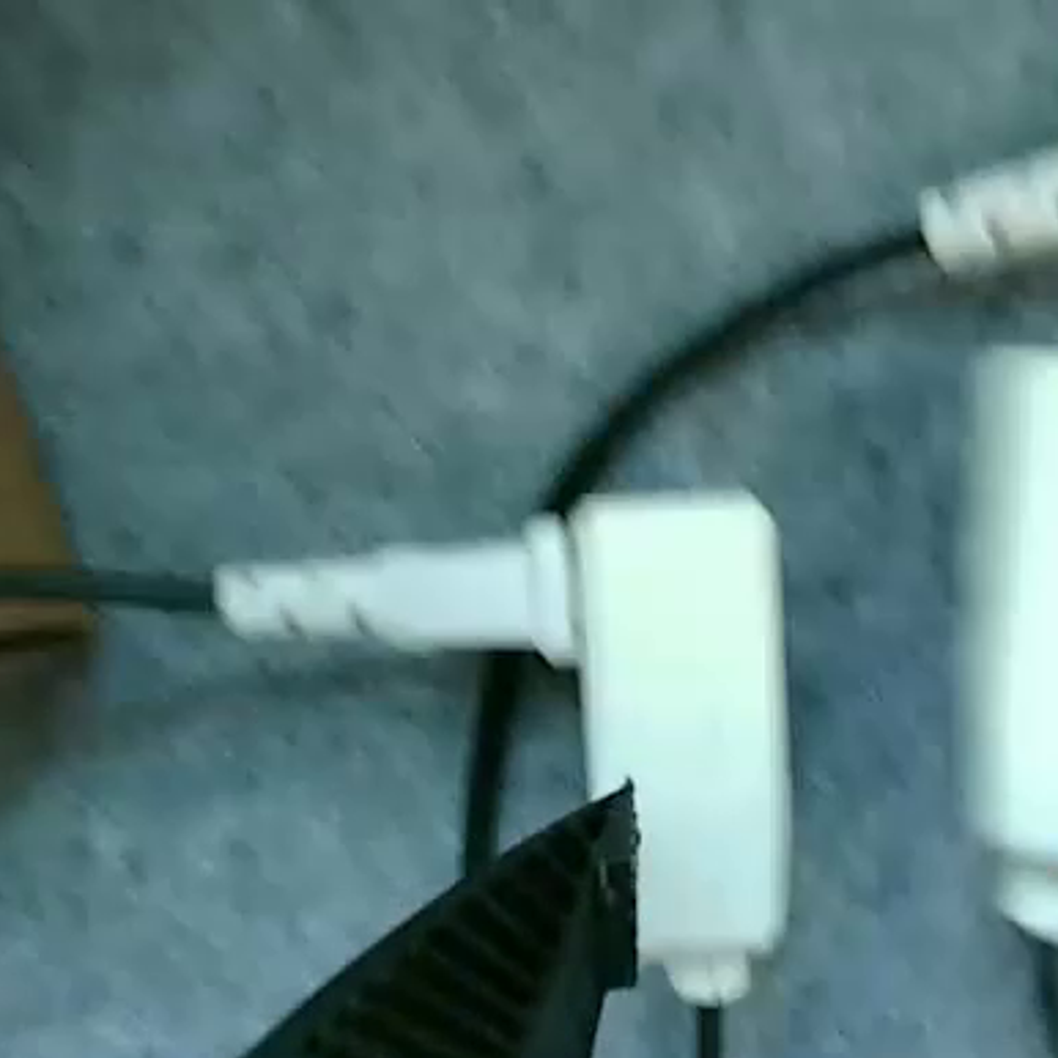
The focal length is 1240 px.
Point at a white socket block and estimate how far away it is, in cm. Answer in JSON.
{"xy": [681, 568], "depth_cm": 12.4}
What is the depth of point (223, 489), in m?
0.166
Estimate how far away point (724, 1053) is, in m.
0.160
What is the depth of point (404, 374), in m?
0.159
